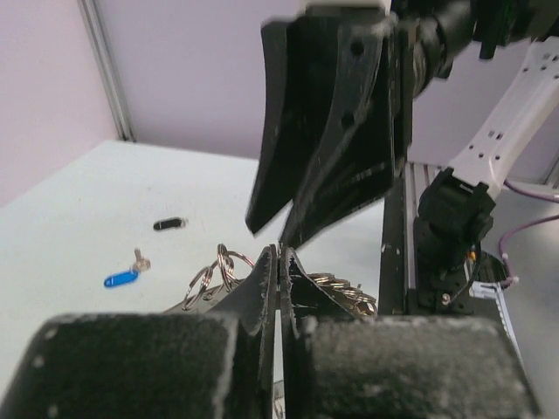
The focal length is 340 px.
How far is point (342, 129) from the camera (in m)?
0.171
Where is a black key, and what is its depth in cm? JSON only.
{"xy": [169, 224], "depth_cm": 59.1}
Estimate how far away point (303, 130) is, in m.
0.211
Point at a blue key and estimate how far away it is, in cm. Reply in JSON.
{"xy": [121, 278], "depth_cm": 49.4}
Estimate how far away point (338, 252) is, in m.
0.550
